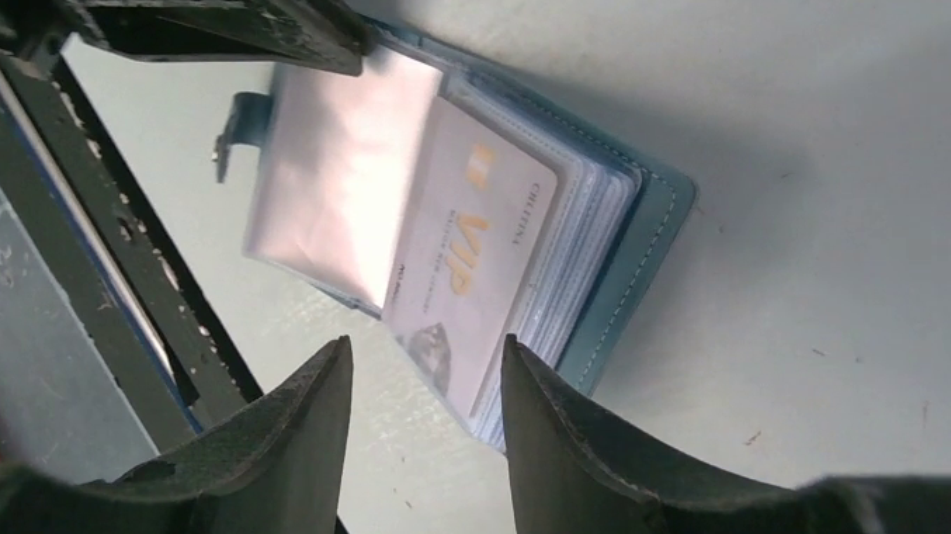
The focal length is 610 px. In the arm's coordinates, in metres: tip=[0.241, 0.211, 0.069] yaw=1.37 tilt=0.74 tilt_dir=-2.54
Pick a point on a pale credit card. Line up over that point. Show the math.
Pale credit card: at (481, 200)
Spot straight below the gripper: (487, 305)
Error right in the picture ≈ -0.008 m
Error up in the picture ≈ 0.028 m
Picture right, in the arm's axes = (cos(yaw), sin(yaw)) = (cos(1.37), sin(1.37)) = (0.199, 0.980)
Picture up, in the arm's axes = (-sin(yaw), cos(yaw)) = (-0.980, 0.199)
Move = error right * picture right + error up * picture up = -0.008 * (0.199, 0.980) + 0.028 * (-0.980, 0.199) = (-0.029, -0.002) m
Target = tip + move = (0.241, 0.211) + (-0.029, -0.002) = (0.212, 0.209) m
Distance to move = sqrt((-0.029)^2 + (-0.002)^2) = 0.029 m
Lined up to begin with (within 0.02 m)? 0.029 >= 0.02, so no
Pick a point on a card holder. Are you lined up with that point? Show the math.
Card holder: at (663, 200)
Spot straight below the gripper: (487, 305)
Error right in the picture ≈ 0.039 m
Error up in the picture ≈ 0.031 m
Picture right, in the arm's axes = (cos(yaw), sin(yaw)) = (cos(1.37), sin(1.37)) = (0.199, 0.980)
Picture up, in the arm's axes = (-sin(yaw), cos(yaw)) = (-0.980, 0.199)
Move = error right * picture right + error up * picture up = 0.039 * (0.199, 0.980) + 0.031 * (-0.980, 0.199) = (-0.023, 0.044) m
Target = tip + move = (0.241, 0.211) + (-0.023, 0.044) = (0.218, 0.255) m
Distance to move = sqrt((-0.023)^2 + 0.044^2) = 0.050 m
Lined up (within 0.02 m)? 0.050 >= 0.02, so no
